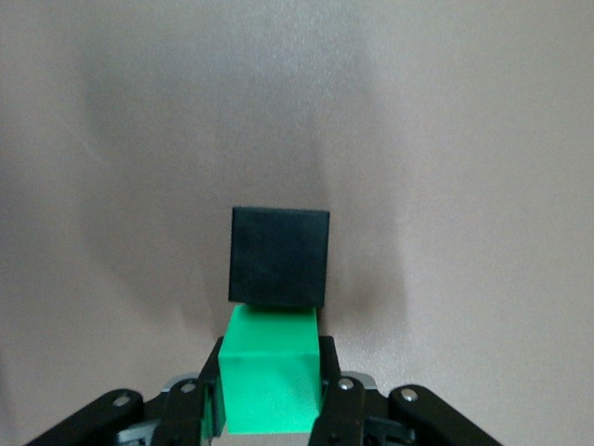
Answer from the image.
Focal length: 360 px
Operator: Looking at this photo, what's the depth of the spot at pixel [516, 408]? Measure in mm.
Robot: 161 mm
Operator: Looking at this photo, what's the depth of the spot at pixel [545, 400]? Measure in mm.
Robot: 161 mm
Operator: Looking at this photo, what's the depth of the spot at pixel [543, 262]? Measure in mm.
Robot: 157 mm
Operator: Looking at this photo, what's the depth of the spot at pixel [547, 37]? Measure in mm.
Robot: 152 mm
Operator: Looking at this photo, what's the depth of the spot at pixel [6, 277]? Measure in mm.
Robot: 165 mm
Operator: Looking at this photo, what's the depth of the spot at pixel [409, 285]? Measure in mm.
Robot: 160 mm
